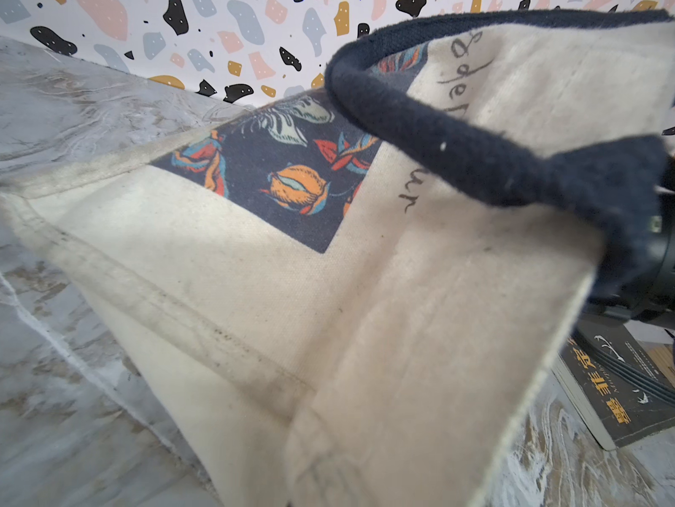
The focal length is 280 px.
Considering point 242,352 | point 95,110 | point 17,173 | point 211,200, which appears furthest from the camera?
point 95,110

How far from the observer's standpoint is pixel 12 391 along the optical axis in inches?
6.84

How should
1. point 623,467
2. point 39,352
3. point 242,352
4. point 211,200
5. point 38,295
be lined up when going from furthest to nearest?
point 623,467 > point 38,295 > point 39,352 > point 211,200 > point 242,352

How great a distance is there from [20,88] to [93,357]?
338mm

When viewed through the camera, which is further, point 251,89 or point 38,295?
point 251,89

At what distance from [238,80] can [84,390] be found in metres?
0.477

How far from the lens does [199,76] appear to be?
485mm

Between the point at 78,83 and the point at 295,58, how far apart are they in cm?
30.4

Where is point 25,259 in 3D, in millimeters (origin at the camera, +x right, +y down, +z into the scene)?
(-241, 4, 225)

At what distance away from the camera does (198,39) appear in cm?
45.2

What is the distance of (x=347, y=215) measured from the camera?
132 mm

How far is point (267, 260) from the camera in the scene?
126 millimetres

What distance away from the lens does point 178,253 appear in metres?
0.123

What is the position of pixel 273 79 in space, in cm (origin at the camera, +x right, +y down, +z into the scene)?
(-11.2, -28.2, 50.9)

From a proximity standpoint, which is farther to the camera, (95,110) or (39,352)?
(95,110)

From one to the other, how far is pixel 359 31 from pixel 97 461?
0.585 metres

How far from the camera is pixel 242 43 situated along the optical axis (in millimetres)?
467

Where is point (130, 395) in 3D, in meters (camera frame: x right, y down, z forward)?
(-0.139, 0.090, 0.192)

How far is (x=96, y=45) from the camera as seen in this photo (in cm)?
43.6

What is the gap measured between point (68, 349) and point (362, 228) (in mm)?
220

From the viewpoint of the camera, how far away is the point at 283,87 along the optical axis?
52.2 cm

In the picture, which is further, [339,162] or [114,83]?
[114,83]

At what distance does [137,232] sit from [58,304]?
15.2 cm
